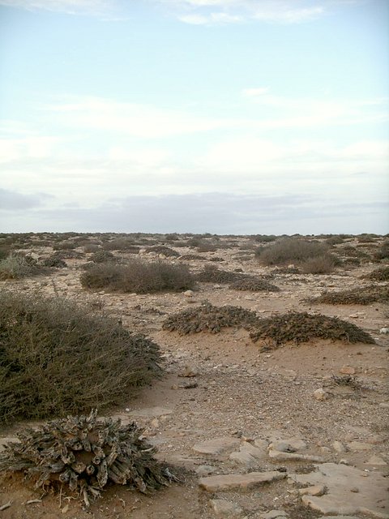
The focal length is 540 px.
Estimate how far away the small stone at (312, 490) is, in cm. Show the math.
Endpoints: (298, 492), (326, 490)
Real size ~ 17.9 cm
Size in the image = sqrt((326 - 298)**2 + (492 - 490)**2) = 28 px
Depth = focal length * real size / size in the image = 540 * 17.9 / 28 = 345.2 cm
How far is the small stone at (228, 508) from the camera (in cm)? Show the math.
Endpoints: (209, 503), (243, 512)
Real size ~ 20.7 cm
Size in the image = sqrt((243 - 209)**2 + (512 - 503)**2) = 35 px
Depth = focal length * real size / size in the image = 540 * 20.7 / 35 = 319.4 cm
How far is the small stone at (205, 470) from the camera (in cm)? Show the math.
Endpoints: (194, 471), (216, 469)
Real size ~ 15.2 cm
Size in the image = sqrt((216 - 194)**2 + (471 - 469)**2) = 22 px
Depth = focal length * real size / size in the image = 540 * 15.2 / 22 = 373.1 cm
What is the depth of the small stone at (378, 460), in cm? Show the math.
Endpoints: (368, 459), (387, 464)
Real size ~ 15.1 cm
Size in the image = sqrt((387 - 368)**2 + (464 - 459)**2) = 20 px
Depth = focal length * real size / size in the image = 540 * 15.1 / 20 = 407.7 cm
